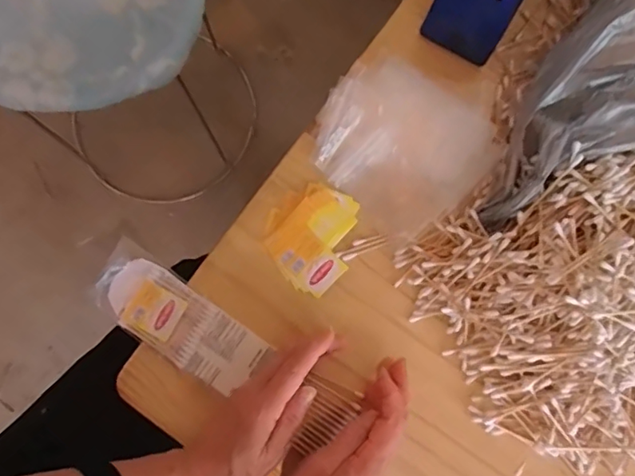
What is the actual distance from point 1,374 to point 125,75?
0.637 meters

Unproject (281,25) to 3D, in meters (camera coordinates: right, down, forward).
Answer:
(-0.069, -0.405, 1.031)

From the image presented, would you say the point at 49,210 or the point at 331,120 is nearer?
the point at 331,120

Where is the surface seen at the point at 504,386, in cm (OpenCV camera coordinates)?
(15.8, 12.6, 46.5)

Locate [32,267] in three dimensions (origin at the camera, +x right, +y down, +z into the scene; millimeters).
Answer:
(-529, 54, 995)

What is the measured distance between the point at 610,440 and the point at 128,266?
1.426ft

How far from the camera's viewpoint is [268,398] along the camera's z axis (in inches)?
16.08

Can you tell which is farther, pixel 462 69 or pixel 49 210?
pixel 49 210

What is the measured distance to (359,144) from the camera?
487mm

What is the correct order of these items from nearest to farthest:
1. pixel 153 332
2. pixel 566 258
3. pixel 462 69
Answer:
pixel 566 258, pixel 153 332, pixel 462 69

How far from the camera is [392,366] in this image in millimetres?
456

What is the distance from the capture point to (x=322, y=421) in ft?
1.533

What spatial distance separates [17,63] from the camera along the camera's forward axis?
1.982ft

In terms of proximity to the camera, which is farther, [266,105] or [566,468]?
[266,105]

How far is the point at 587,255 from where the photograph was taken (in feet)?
1.380

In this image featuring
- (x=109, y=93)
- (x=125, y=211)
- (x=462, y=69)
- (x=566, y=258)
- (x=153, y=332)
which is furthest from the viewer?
(x=125, y=211)

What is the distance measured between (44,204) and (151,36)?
0.543 metres

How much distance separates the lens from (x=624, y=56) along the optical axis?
409 mm

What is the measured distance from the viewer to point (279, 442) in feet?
1.347

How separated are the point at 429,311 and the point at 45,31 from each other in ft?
1.710

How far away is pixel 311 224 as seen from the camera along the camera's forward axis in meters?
0.486

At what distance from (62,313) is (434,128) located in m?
0.776

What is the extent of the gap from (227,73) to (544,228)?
0.660 meters
